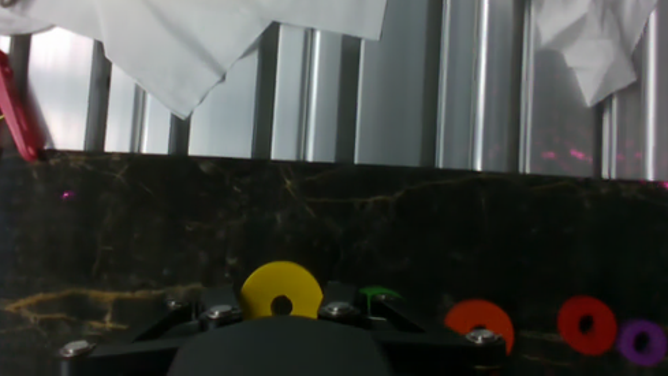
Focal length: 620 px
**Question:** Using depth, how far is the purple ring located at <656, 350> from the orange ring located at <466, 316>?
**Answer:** 8.5 cm

